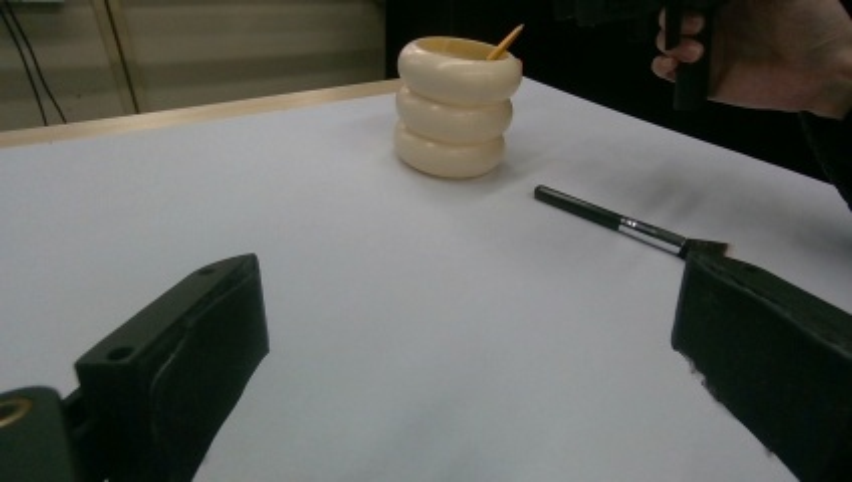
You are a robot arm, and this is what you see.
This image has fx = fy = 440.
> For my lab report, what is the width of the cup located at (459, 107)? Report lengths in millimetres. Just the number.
95
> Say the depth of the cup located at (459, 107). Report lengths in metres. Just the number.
0.343
